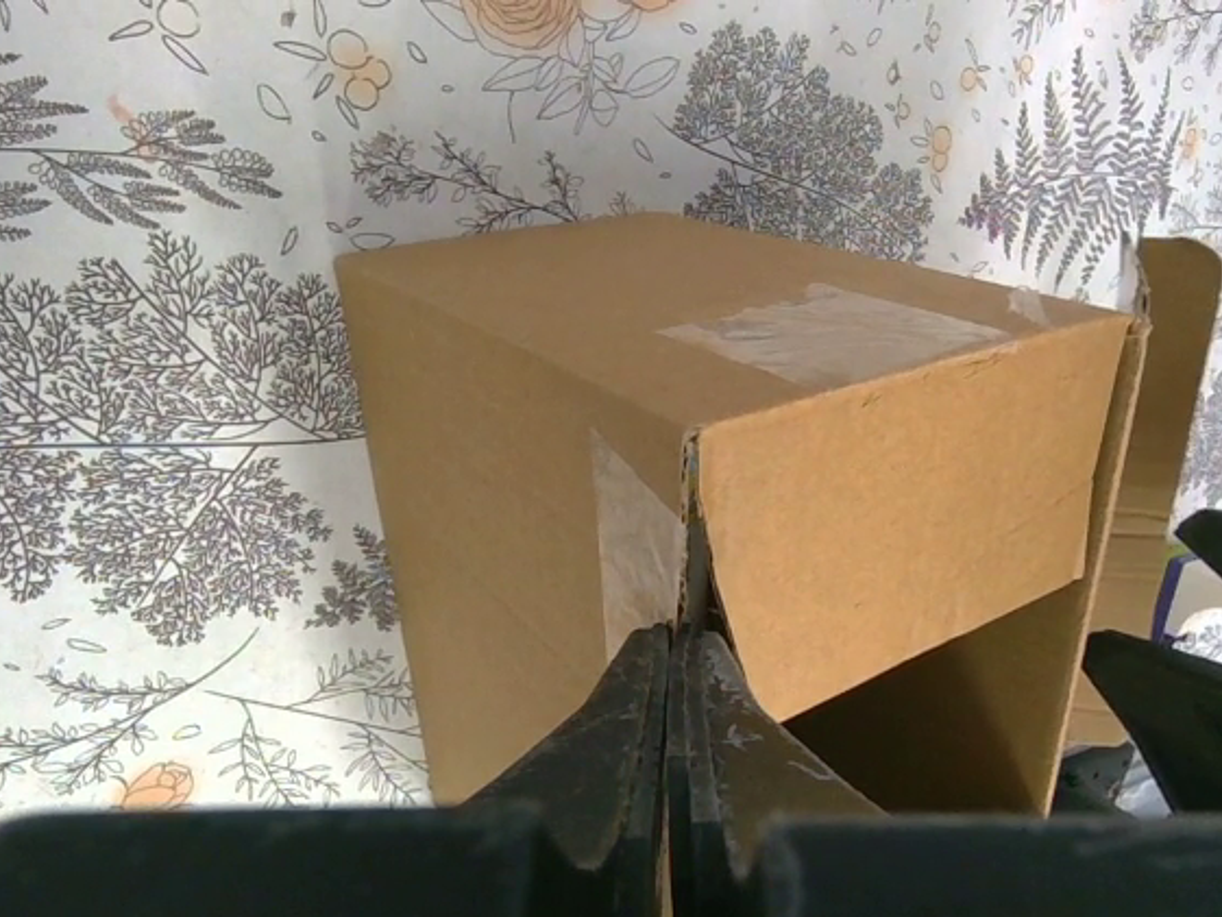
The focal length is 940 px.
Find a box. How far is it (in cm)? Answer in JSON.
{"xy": [648, 369], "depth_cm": 14.8}
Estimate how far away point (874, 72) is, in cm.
32.4
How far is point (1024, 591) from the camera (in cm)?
20.0
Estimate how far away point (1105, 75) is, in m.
0.398
